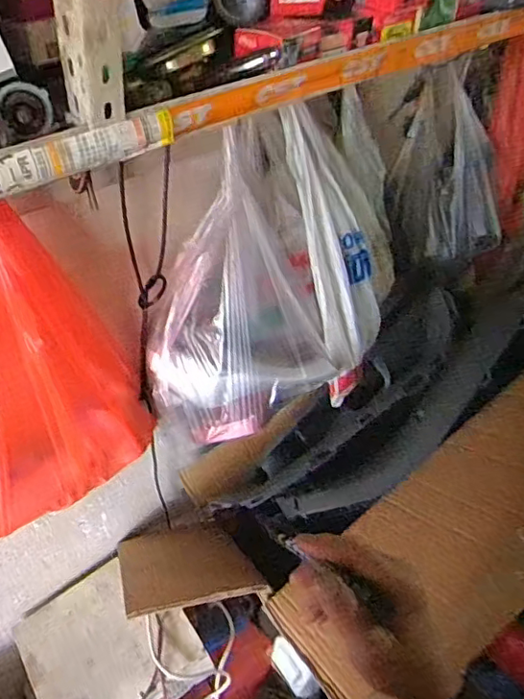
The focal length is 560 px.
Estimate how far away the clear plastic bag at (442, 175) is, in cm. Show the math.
Edges: (428, 67), (449, 265)
Actual size ≈ 33.7 cm
Size in the image = √((449 - 428)² + (265 - 67)²) = 199 px
Distance from the camera = focal length × actual size / size in the image = 560 × 33.7 / 199 = 94.8 cm
